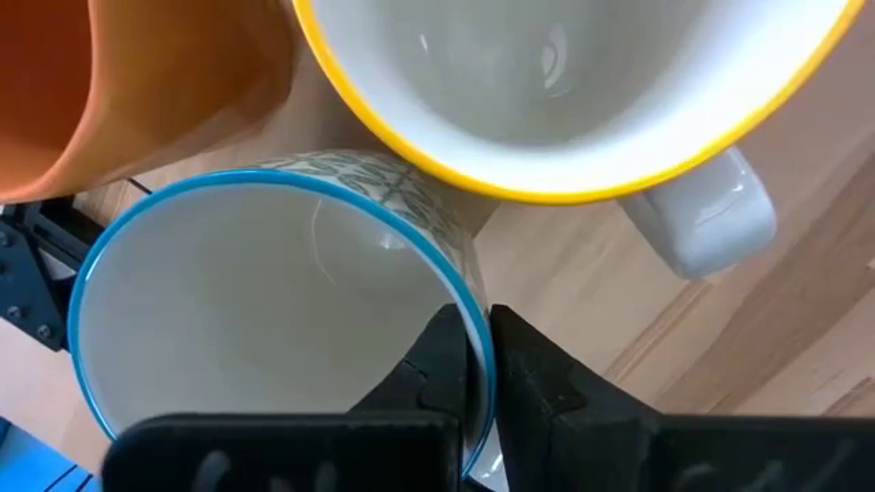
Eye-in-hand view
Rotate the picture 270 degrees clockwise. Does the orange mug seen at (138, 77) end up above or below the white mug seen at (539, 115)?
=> below
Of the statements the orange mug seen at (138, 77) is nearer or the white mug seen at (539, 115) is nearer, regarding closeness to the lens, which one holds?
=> the orange mug is nearer
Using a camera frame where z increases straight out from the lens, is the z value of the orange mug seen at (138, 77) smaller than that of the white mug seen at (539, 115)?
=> yes
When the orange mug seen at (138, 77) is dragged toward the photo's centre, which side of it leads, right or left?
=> right
